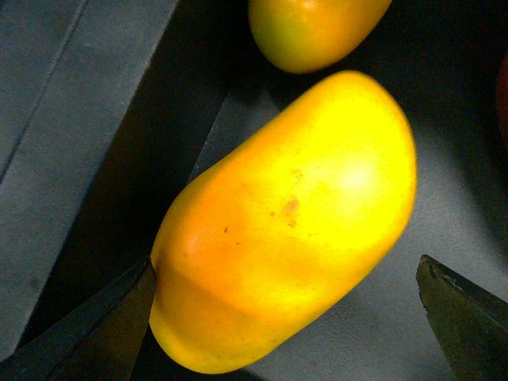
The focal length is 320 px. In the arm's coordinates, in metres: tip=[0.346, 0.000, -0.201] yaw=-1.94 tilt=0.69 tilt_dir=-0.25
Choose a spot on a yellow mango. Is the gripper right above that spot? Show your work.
Yellow mango: at (272, 234)
Spot straight below the gripper: (279, 265)
Offset right in the image ≈ -0.001 m
Offset up in the image ≈ 0.009 m
Image right, in the arm's axes = (cos(yaw), sin(yaw)) = (cos(-1.94), sin(-1.94)) = (-0.361, -0.933)
Image up, in the arm's axes = (-sin(yaw), cos(yaw)) = (0.933, -0.361)
Move = offset right × image right + offset up × image up = -0.001 × (-0.361, -0.933) + 0.009 × (0.933, -0.361) = (0.009, -0.002) m
New position = tip + move = (0.346, 0.000) + (0.009, -0.002) = (0.355, -0.002) m
Distance to move = √(0.009² + (-0.002)²) = 0.009 m
Lined up (within 0.02 m)? 0.009 < 0.02, so yes
